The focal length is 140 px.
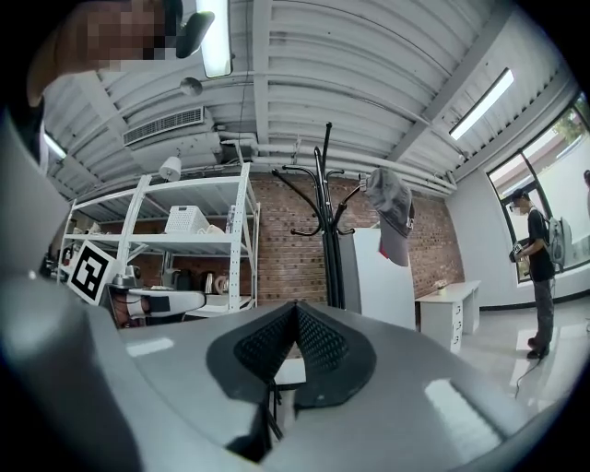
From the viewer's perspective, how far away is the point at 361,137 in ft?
5.137

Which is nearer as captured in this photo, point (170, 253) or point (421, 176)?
point (170, 253)

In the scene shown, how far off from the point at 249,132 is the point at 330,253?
1.851 m

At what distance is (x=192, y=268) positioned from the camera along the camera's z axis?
1.233 metres

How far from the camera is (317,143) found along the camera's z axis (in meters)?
1.702

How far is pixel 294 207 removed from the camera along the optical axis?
1624 mm

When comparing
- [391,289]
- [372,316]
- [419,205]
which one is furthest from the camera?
[419,205]

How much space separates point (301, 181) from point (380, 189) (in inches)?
60.37

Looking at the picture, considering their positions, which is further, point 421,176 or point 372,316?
point 421,176

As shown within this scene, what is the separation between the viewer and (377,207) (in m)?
0.356

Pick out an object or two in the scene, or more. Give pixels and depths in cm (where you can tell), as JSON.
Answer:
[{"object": "person", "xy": [537, 268]}, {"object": "cap", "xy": [392, 213], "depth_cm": 33.5}]

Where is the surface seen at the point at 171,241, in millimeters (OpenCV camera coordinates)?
(-796, 46, 711)

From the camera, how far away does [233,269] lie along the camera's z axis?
2.291 feet

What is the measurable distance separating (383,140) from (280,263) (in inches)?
84.84

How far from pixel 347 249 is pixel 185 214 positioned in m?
1.250

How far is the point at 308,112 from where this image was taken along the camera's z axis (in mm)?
1279

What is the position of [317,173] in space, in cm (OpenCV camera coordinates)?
(8.3, -24.4, 52.7)

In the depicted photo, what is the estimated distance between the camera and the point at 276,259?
140.5cm
